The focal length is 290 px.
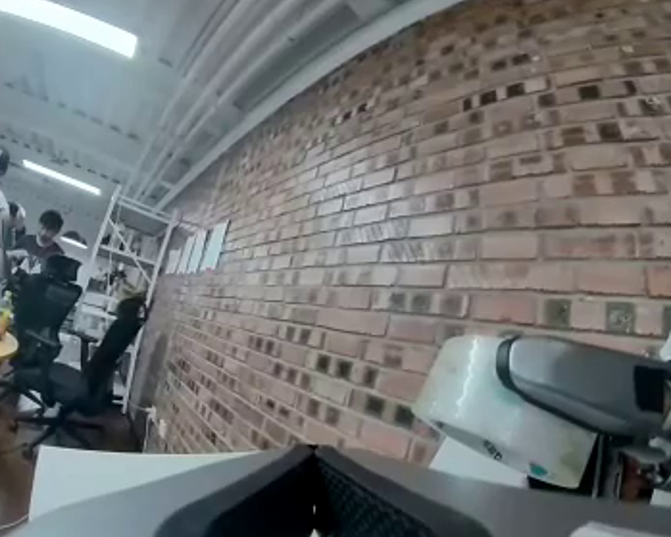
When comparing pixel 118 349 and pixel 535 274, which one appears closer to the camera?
pixel 535 274

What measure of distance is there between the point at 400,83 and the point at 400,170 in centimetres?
33.3

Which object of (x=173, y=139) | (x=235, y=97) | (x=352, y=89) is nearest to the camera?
(x=352, y=89)

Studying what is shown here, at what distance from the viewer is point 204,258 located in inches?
57.33

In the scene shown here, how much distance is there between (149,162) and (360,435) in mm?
3318

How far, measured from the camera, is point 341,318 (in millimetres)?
660

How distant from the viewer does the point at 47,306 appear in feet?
4.162

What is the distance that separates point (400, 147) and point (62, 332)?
7.204 ft

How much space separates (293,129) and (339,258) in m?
0.765

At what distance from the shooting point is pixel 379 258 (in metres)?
0.643

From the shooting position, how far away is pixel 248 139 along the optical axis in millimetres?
1613

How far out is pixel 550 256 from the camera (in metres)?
0.404

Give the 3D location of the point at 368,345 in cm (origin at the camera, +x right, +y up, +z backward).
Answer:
(6.9, -15.8, -58.5)

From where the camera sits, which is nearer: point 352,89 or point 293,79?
point 352,89

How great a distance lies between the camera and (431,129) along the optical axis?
0.659 meters

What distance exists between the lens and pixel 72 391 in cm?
103.1

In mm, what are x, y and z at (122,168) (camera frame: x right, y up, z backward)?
(-2462, 1249, -2862)

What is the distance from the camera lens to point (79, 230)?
285.3 centimetres

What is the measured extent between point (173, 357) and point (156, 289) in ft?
3.120

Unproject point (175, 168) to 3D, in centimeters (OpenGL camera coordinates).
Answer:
(-173.0, 114.7, -289.4)

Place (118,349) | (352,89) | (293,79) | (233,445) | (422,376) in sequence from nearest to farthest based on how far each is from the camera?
1. (422,376)
2. (233,445)
3. (352,89)
4. (118,349)
5. (293,79)

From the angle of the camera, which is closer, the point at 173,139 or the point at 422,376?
the point at 422,376

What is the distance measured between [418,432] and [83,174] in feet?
14.281
